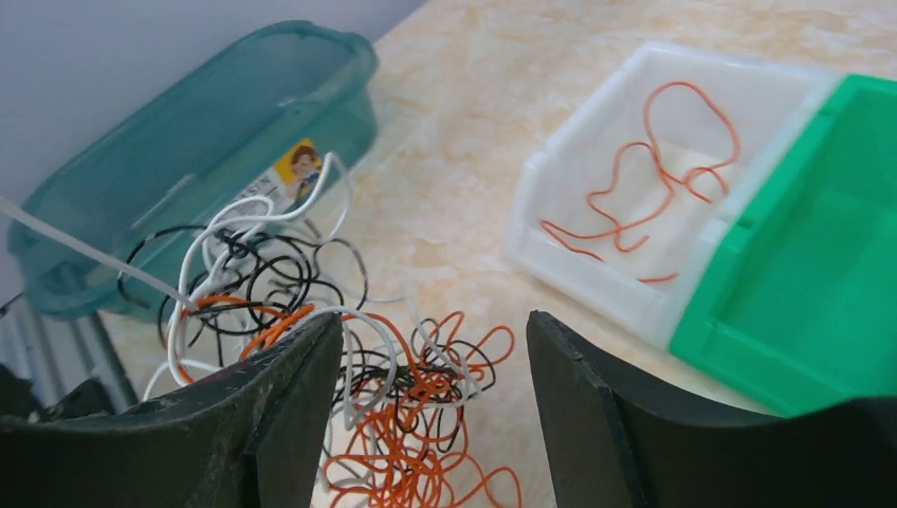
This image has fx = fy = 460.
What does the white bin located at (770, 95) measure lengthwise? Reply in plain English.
The true length of the white bin located at (770, 95), not its pixel size, is 0.19 m.
